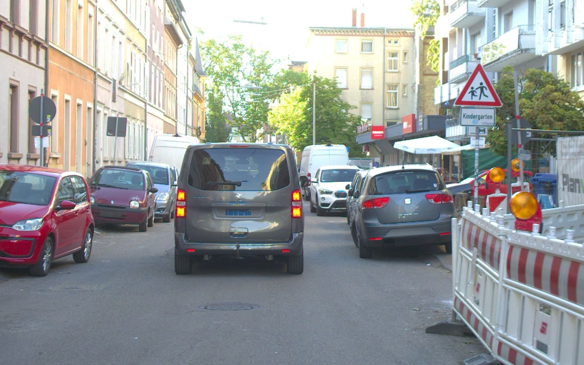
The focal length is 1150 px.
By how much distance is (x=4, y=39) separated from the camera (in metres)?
27.4

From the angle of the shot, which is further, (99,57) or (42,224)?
(99,57)

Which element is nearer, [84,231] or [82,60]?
[84,231]

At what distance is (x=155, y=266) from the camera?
18.2 m

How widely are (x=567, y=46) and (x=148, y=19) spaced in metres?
28.0

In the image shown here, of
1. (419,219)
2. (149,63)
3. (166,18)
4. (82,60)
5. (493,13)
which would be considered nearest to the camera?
(419,219)

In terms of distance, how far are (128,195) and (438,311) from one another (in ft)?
47.4

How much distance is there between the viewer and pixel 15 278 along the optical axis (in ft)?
52.4

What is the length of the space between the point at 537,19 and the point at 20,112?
23.1 metres

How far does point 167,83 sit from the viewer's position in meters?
72.7

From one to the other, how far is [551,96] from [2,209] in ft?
45.5

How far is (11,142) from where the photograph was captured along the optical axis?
28434mm

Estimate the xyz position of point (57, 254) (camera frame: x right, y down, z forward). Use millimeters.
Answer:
(-3322, 1017, 16326)

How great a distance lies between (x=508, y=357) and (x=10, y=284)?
8.66 meters

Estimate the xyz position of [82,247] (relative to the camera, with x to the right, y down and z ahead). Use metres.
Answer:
(-3.20, 0.98, 17.62)

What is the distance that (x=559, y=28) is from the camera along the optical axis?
126ft

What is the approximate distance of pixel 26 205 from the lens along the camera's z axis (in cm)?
1624

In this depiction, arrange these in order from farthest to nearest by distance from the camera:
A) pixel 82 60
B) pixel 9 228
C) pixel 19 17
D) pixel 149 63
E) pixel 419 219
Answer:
pixel 149 63
pixel 82 60
pixel 19 17
pixel 419 219
pixel 9 228

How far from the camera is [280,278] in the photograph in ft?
53.3

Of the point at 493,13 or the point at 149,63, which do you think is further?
the point at 149,63

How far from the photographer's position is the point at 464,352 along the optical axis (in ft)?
32.7

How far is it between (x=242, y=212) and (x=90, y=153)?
26530 mm

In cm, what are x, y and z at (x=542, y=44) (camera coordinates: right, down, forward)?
(907, -496, 4184)
